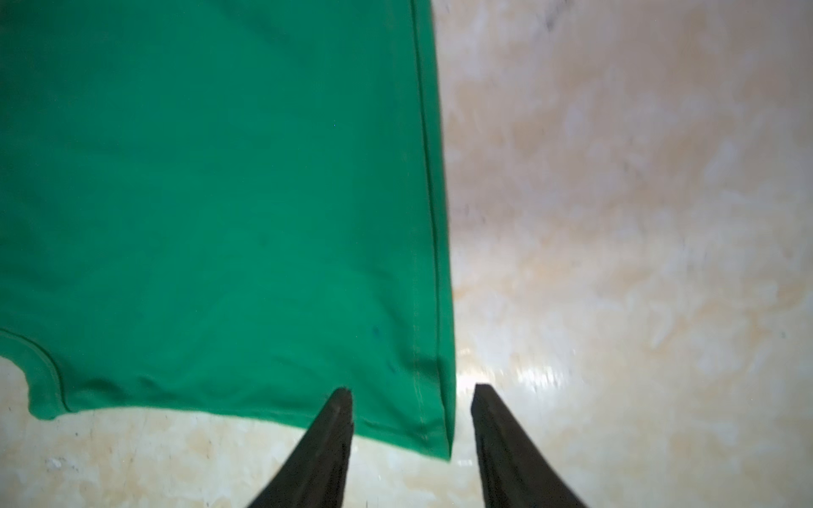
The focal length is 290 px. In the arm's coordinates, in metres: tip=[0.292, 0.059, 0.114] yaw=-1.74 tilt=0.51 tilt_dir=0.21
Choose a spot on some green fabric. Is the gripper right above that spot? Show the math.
Green fabric: pixel (224, 244)
Where the gripper would land: (438, 327)
Gap right in the picture ≈ -0.161 m
Gap up in the picture ≈ 0.054 m
Picture right, in the arm's axes = (cos(yaw), sin(yaw)) = (cos(-1.74), sin(-1.74)) = (-0.168, -0.986)
Picture up, in the arm's axes = (-sin(yaw), cos(yaw)) = (0.986, -0.168)
Move = gap right × picture right + gap up × picture up = -0.161 × (-0.168, -0.986) + 0.054 × (0.986, -0.168) = (0.080, 0.150) m
Target = tip + move = (0.292, 0.059) + (0.080, 0.150) = (0.372, 0.209) m
Distance to move = √(0.080² + 0.150²) = 0.170 m
Lined up (within 0.02 m)? 0.170 ≥ 0.02, so no
